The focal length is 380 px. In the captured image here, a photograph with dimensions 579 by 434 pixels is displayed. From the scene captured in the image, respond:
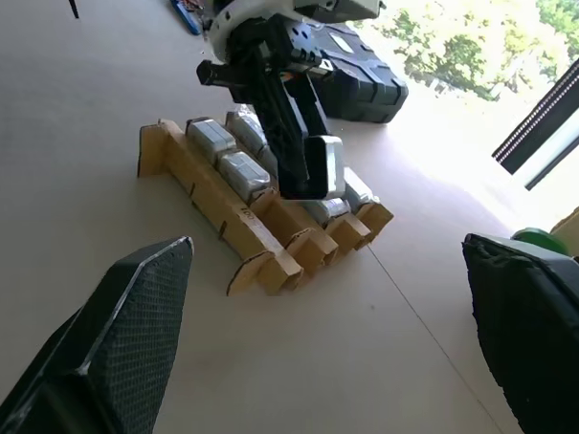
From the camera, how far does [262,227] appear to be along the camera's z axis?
295 mm

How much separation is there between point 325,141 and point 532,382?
7.47 inches

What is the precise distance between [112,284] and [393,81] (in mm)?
554

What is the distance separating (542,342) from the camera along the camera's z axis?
6.6cm

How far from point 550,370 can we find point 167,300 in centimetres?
7.6

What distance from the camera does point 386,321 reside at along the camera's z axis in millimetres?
322

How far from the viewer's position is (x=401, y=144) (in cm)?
57.1

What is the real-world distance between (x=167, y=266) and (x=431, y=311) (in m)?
0.32

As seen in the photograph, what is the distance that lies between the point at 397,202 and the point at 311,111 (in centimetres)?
22.9

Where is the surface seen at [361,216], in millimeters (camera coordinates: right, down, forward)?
(68, 0, 357)

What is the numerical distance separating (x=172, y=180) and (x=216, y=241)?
75 mm

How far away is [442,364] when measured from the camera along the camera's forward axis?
30.8cm

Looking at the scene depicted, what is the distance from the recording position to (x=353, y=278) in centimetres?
34.5

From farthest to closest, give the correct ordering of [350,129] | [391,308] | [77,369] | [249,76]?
[350,129], [391,308], [249,76], [77,369]

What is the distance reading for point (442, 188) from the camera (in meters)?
0.53

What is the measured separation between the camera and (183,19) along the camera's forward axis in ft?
1.88

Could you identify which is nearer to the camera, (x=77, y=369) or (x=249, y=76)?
(x=77, y=369)

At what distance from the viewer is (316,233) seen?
1.011ft

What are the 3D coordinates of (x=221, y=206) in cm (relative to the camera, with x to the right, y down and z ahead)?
(-5.4, -0.9, 30.3)

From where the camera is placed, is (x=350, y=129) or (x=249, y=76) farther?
(x=350, y=129)

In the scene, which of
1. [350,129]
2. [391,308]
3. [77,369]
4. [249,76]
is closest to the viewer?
[77,369]

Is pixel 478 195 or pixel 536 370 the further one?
pixel 478 195

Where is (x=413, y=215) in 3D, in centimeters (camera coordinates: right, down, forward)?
(14.9, -0.1, 44.9)
